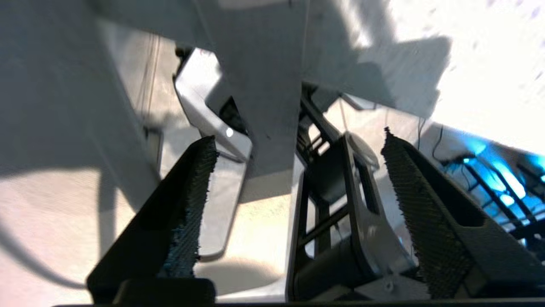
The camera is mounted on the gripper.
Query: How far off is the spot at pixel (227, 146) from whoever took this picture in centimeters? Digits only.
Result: 100.8
